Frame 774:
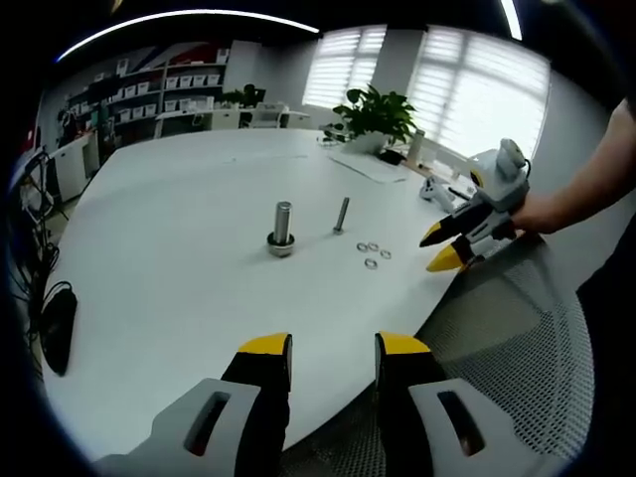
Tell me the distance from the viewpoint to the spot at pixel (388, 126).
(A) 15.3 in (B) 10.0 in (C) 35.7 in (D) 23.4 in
(C)

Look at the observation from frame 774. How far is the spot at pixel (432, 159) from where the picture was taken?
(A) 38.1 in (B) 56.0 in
(B)

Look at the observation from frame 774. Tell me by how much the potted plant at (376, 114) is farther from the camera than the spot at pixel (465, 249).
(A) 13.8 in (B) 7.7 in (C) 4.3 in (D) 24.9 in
(D)

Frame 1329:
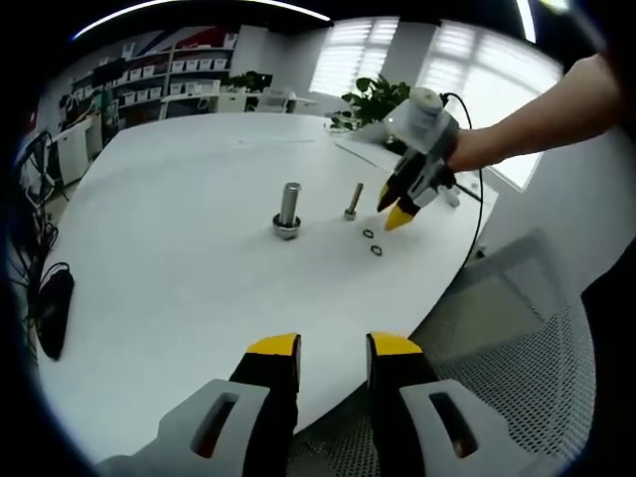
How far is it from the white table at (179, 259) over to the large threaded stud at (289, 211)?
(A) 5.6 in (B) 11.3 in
(A)

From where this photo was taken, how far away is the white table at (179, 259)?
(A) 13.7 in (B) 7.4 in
(B)

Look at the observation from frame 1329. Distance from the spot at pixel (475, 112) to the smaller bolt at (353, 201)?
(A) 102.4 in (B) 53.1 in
(A)

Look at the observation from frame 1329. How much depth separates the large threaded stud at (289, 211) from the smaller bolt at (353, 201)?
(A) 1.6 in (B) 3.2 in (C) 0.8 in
(B)

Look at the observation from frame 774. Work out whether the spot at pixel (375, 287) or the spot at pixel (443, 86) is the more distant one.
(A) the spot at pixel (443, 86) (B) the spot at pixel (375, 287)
(A)

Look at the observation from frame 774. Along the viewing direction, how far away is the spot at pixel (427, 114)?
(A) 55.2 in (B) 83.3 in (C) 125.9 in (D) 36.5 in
(B)

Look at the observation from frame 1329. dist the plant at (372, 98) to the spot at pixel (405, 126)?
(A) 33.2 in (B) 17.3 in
(A)

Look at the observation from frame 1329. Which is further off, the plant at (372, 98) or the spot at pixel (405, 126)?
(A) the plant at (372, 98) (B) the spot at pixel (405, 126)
(A)

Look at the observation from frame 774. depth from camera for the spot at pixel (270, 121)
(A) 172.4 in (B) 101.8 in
(B)

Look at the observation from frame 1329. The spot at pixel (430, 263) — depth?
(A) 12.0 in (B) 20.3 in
(A)

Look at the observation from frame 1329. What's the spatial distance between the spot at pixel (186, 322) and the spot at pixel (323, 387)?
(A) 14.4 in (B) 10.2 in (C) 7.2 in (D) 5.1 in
(D)

